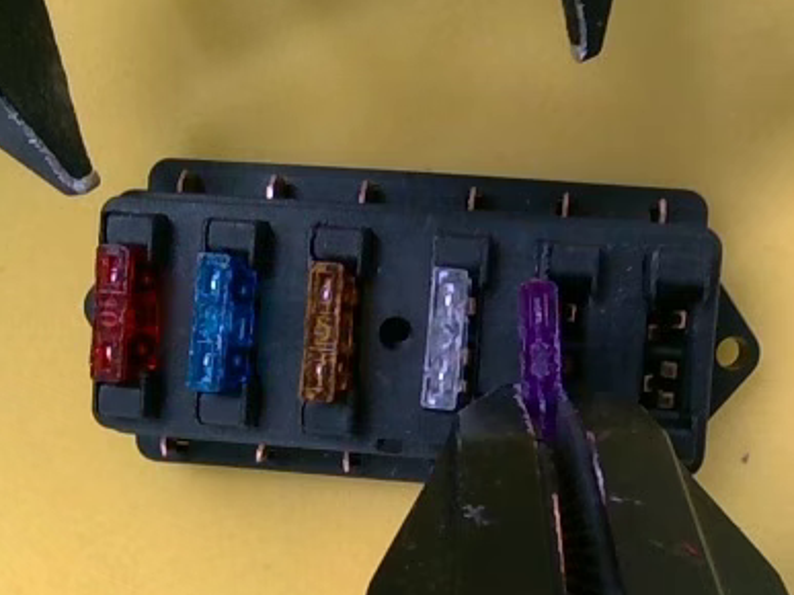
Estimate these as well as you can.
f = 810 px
(1) After rotating the image a quarter turn to the right, would the red translucent fuse at (124, 351) sit above or below the purple translucent fuse at (538, 296)?
Solution: above
(2) If a vertical line swept across the image from right to left, which would it hit last: the purple translucent fuse at (538, 296) or the red translucent fuse at (124, 351)?
Solution: the red translucent fuse
